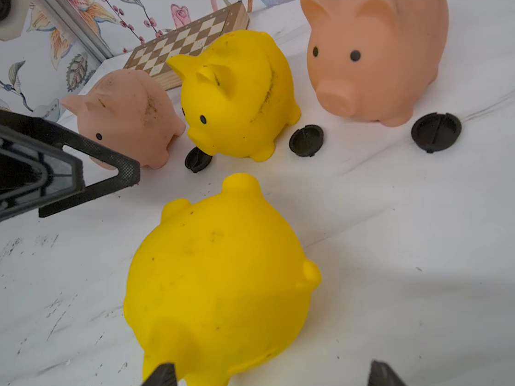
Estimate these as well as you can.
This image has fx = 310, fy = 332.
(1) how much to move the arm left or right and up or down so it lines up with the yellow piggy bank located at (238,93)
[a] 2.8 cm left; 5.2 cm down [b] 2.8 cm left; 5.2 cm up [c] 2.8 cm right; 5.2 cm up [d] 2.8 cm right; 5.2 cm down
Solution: [b]
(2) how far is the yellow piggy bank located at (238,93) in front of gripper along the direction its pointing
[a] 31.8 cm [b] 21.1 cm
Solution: [b]
